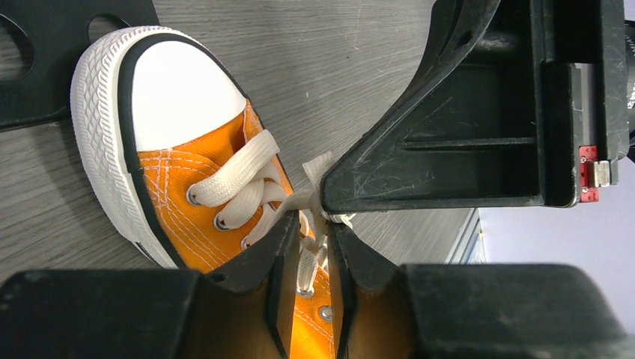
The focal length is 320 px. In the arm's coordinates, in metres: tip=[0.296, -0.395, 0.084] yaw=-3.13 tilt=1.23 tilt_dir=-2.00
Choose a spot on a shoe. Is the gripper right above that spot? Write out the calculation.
Shoe: pixel (190, 183)
Going straight down, the gripper lands at: (226, 222)
Gap right in the picture ~ -0.050 m
Gap up in the picture ~ 0.014 m
Picture right, in the arm's axes = (cos(yaw), sin(yaw)) = (cos(-3.13), sin(-3.13)) = (-1.000, -0.012)
Picture up, in the arm's axes = (-sin(yaw), cos(yaw)) = (0.012, -1.000)
Move = gap right * picture right + gap up * picture up = -0.050 * (-1.000, -0.012) + 0.014 * (0.012, -1.000) = (0.050, -0.013) m
Target = tip + move = (0.296, -0.395) + (0.050, -0.013) = (0.346, -0.408) m
Distance to move = sqrt(0.050**2 + (-0.013)**2) = 0.052 m
Lined up (within 0.02 m)? 0.052 >= 0.02, so no
